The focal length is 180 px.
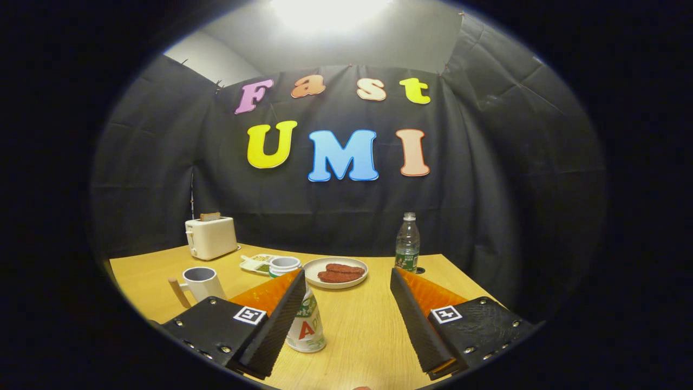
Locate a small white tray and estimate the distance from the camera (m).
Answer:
(257, 263), 0.518 m

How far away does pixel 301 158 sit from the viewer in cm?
89.0

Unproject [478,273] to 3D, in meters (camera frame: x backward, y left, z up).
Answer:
(-0.627, -0.617, -0.396)

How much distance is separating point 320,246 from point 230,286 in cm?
56.2

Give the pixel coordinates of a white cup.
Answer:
(201, 283)

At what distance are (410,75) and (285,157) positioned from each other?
1.052 meters

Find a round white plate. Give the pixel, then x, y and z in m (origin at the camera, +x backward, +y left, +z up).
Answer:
[335,272], at (-0.496, 0.046, -0.243)

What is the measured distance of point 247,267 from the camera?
48.4 centimetres

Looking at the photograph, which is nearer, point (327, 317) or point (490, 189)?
point (327, 317)

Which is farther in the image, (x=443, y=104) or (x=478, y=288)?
(x=443, y=104)

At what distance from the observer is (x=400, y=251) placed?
417 mm

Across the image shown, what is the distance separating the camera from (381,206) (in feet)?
2.852

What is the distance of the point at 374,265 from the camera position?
1.985 feet

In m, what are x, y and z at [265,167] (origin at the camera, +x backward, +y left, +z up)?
(-0.909, 0.486, 0.226)

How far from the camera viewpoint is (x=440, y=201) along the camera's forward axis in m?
0.858

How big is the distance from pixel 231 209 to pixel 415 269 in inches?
42.15

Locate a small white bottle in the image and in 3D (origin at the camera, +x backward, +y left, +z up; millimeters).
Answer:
(306, 319), at (-163, 53, -162)

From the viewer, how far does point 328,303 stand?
345mm

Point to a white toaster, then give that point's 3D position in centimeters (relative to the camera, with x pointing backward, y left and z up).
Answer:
(210,237), at (-52.5, 55.4, -16.1)

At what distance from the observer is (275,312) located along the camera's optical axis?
0.243 feet

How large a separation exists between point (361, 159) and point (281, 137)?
0.490 m

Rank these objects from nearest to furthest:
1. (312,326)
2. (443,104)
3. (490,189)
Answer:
1. (312,326)
2. (490,189)
3. (443,104)

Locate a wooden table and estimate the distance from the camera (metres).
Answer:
(357, 325), 0.261 metres
